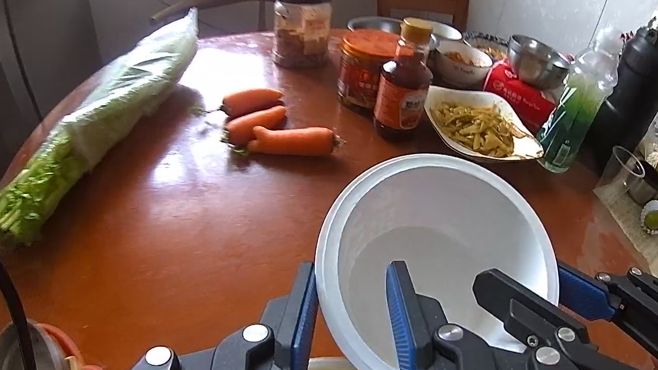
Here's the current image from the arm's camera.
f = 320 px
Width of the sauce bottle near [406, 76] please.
That'd be about 5.8cm.
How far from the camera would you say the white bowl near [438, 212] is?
The camera is 16.5cm from the white bowl near [438, 212].
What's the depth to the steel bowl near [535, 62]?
I'd say 42.5cm.
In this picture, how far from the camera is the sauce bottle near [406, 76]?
The depth is 35.8cm.
